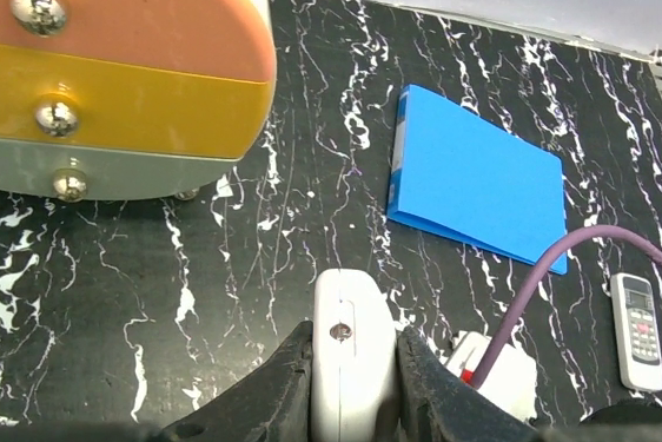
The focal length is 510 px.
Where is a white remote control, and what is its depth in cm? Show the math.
Pixel: (641, 367)
Edge pixels: (628, 274), (644, 390)
Size in the image = sqrt((644 - 628)**2 + (390 - 274)**2) = 117 px
Real size ~ 13.4 cm
Depth = focal length * real size / size in the image = 510 * 13.4 / 117 = 58.4 cm
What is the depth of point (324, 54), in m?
0.543
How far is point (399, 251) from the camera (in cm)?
49.9
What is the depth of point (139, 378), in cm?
37.2
